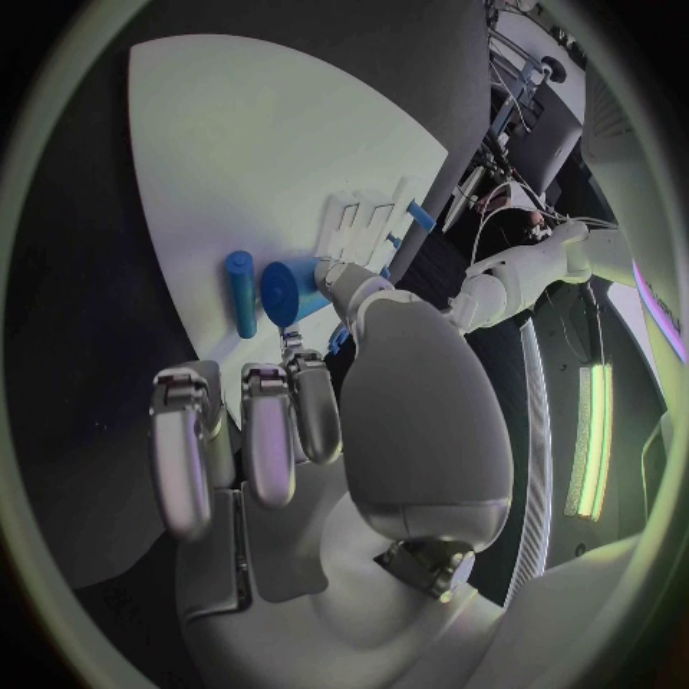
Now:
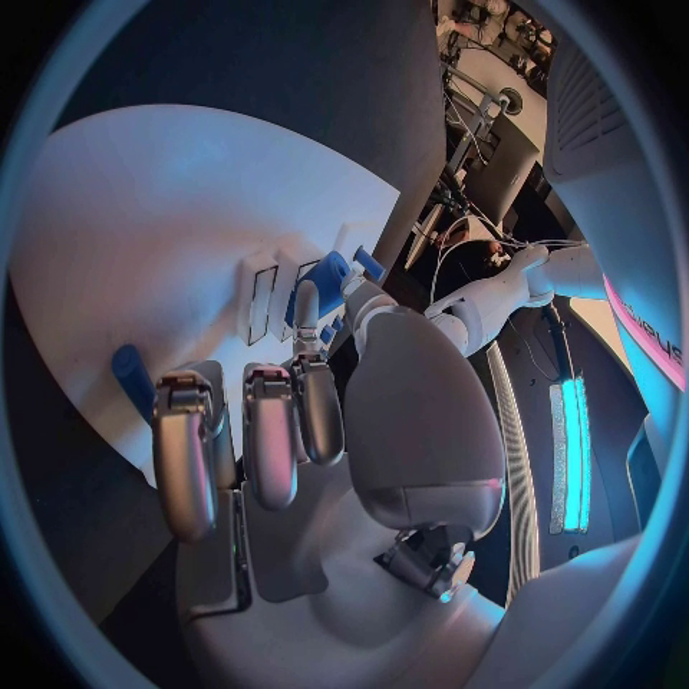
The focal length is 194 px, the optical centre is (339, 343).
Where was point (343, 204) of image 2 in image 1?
[405, 159]
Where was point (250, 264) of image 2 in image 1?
[338, 199]
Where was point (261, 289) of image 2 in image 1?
[345, 223]
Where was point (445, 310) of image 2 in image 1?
[486, 271]
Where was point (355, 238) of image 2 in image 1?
[410, 191]
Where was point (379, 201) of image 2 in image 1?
[429, 159]
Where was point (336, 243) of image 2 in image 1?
[395, 193]
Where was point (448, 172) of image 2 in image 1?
[491, 136]
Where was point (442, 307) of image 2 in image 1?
[483, 268]
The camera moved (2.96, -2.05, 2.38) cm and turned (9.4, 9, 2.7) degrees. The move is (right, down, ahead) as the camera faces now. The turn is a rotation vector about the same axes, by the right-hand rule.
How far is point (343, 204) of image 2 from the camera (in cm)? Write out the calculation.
Same point in image 1: (405, 159)
Lens distortion: too large to triangulate
Estimated depth: about 16.6 cm
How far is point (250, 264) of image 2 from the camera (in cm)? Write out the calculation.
Same point in image 1: (338, 199)
Lens distortion: too large to triangulate
Estimated depth: about 10.5 cm
